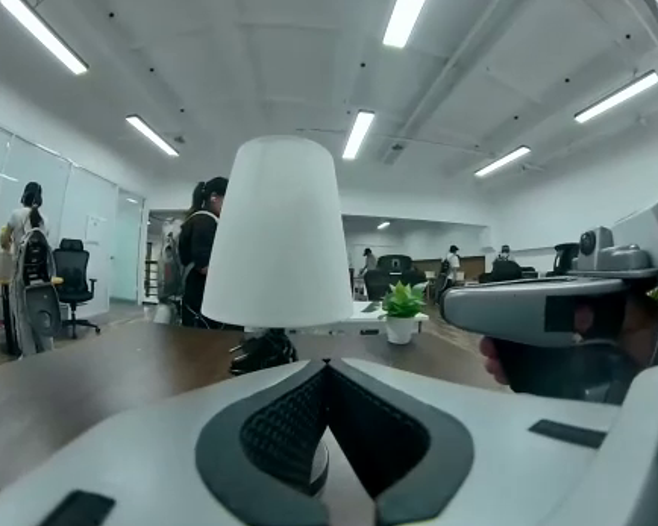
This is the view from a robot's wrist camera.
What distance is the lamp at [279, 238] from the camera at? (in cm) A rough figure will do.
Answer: About 19 centimeters.
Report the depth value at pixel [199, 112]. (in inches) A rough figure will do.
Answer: About 126 inches.
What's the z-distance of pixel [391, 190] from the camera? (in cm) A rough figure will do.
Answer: About 494 centimeters.
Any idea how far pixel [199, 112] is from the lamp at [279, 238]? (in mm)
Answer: About 4541 millimeters.
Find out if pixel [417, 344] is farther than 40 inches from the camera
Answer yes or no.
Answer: No.
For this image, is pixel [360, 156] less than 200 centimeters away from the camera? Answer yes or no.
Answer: No.
